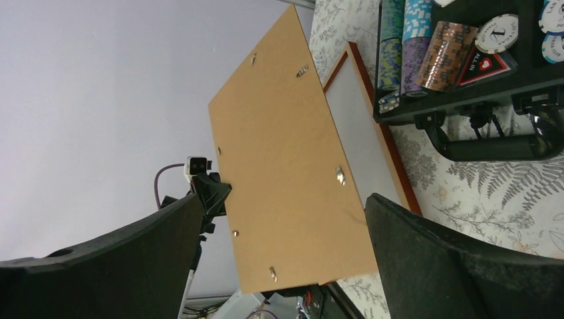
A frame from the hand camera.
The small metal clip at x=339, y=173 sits 8.7 inches from the gripper's fingertips.
